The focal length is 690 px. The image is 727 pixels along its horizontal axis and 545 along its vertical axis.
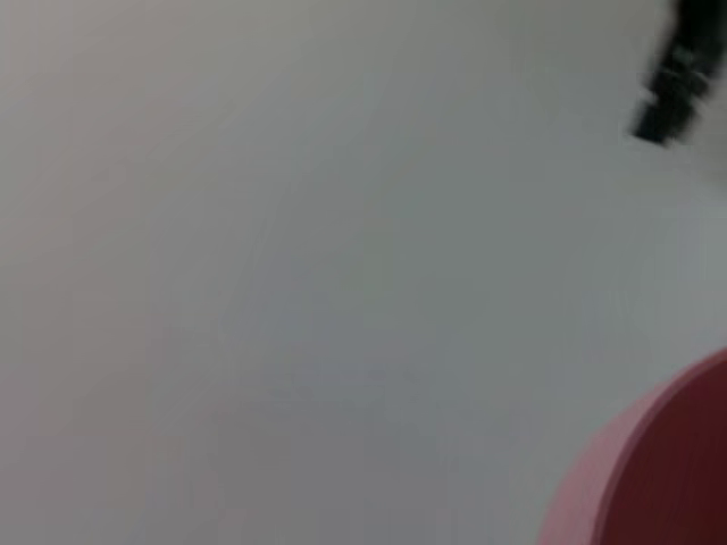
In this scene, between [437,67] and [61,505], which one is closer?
[61,505]

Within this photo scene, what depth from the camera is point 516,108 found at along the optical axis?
0.490 meters

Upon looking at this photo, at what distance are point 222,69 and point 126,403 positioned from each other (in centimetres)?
21.8

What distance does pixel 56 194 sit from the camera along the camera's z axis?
0.390 m

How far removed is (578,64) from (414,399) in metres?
0.295

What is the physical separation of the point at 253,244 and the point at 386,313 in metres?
0.088

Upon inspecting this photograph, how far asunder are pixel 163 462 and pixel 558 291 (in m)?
0.258

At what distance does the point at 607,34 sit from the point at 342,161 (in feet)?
0.840

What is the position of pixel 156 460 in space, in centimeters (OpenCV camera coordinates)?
(-10.0, 9.3, 34.9)

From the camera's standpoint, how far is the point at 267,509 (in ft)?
1.155

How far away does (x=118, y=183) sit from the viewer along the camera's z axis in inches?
15.78

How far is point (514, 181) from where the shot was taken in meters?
0.466

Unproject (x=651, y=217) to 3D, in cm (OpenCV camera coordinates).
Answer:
(20.6, -4.1, 48.6)

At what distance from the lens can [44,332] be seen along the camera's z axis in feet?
1.184

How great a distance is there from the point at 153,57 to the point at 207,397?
8.53 inches

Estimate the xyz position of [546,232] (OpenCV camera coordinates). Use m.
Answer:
(0.126, -0.029, 0.457)

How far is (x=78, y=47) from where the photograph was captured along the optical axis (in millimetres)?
422

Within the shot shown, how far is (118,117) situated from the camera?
0.416 metres

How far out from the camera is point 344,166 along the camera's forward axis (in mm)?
439
